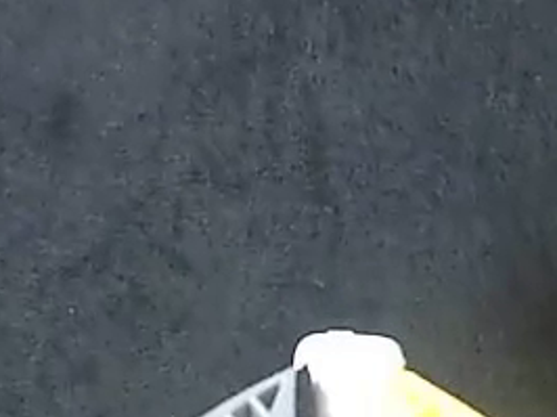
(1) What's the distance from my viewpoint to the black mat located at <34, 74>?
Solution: approx. 24.0 centimetres
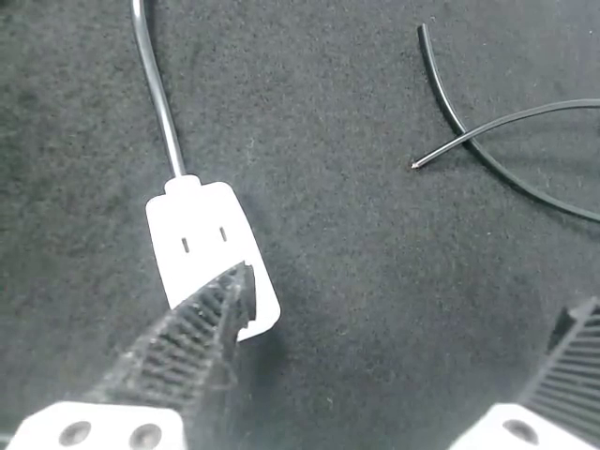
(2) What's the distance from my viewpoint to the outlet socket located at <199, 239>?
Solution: approx. 12.7 centimetres
